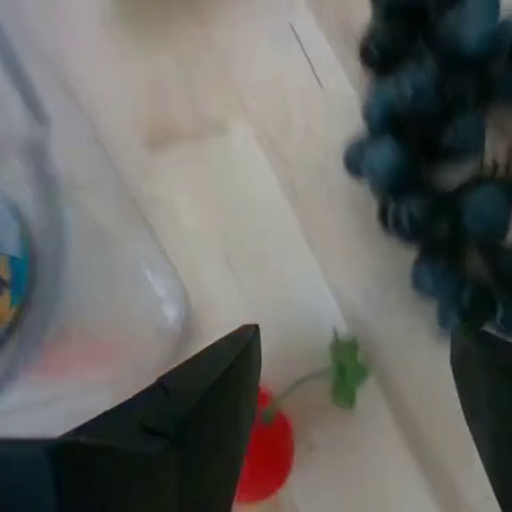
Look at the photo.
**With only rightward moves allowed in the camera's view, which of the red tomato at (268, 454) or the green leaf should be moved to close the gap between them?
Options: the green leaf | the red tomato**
the red tomato

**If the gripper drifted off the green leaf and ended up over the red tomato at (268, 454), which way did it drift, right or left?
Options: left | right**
left

